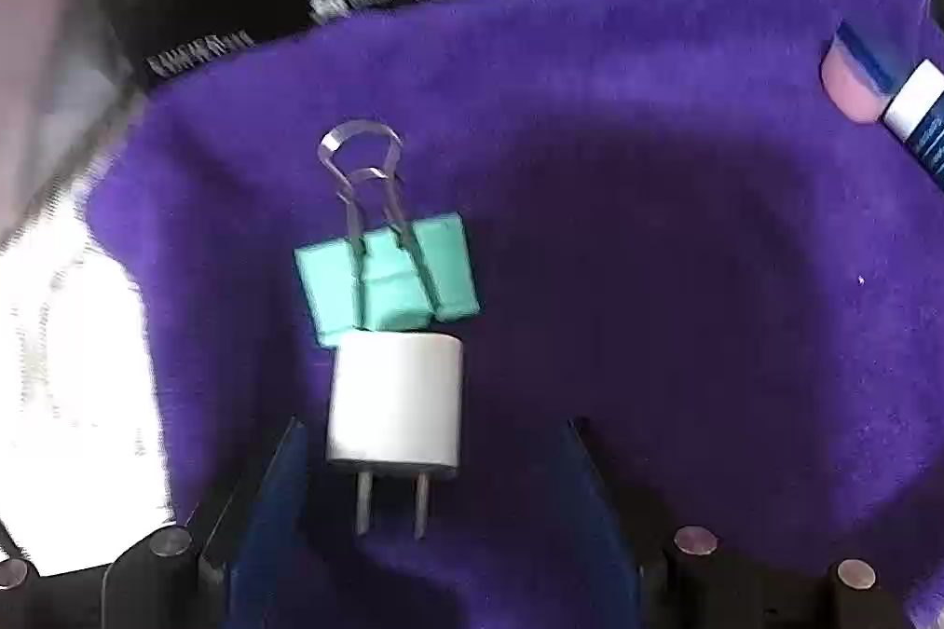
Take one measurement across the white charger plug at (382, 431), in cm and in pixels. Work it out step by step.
Physical size ≈ 2.7 cm
Opposite edges: (327, 430), (460, 434)
Size in the image = √((460 - 327)² + (434 - 430)²) = 133 px
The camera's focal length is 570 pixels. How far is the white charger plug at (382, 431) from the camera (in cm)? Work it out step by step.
Distance from the camera = focal length · physical size / size in the image = 570 · 2.7 / 133 = 11.6 cm
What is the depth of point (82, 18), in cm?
16.7
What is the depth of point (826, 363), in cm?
13.7
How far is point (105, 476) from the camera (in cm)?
13.9
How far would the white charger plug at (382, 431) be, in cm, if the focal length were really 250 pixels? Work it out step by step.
Distance from the camera = focal length · physical size / size in the image = 250 · 2.7 / 133 = 5.1 cm
